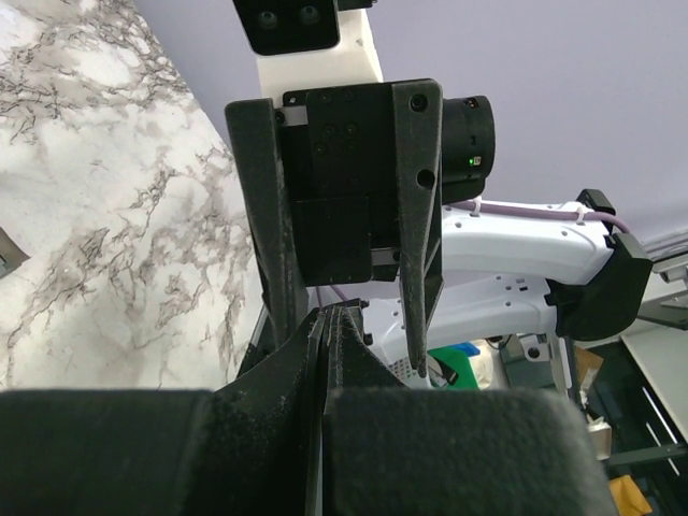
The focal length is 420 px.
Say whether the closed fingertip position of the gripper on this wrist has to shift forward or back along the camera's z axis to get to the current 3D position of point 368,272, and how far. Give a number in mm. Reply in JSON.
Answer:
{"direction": "forward", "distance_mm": 66}

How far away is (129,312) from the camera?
368 mm

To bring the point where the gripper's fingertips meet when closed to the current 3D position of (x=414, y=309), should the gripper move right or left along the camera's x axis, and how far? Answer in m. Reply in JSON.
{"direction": "right", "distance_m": 0.033}

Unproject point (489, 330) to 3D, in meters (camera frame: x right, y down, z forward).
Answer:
(0.142, 0.067, 0.422)

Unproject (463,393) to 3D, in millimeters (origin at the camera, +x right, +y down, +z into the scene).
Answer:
(9, 10, 34)

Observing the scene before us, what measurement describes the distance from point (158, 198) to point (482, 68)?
1.497 ft

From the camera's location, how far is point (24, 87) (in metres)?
0.347

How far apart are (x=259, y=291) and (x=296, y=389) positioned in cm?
51.2

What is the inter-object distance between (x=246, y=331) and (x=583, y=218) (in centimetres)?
38.4

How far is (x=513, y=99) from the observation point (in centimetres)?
60.4

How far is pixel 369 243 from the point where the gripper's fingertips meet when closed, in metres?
0.067

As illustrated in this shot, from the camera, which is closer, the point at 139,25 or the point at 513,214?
the point at 513,214

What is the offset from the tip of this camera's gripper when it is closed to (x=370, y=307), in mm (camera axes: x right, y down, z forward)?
(32, 31, 327)

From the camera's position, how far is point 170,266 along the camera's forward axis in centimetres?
43.6

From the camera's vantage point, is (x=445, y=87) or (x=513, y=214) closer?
(x=513, y=214)

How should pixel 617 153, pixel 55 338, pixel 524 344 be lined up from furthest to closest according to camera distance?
pixel 524 344 → pixel 617 153 → pixel 55 338

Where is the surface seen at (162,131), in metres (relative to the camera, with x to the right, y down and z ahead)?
(-0.221, -0.157, 0.499)

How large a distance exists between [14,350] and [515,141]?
2.133 ft

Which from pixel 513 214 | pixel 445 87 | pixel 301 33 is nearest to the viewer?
pixel 301 33

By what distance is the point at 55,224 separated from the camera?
33.1 centimetres

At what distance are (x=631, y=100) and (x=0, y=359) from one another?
0.773 m

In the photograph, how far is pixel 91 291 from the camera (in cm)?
34.1

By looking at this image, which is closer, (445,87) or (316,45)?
(316,45)

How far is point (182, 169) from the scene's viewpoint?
510mm

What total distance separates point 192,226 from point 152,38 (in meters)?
0.268

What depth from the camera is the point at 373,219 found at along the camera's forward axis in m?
0.204

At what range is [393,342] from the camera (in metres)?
0.440
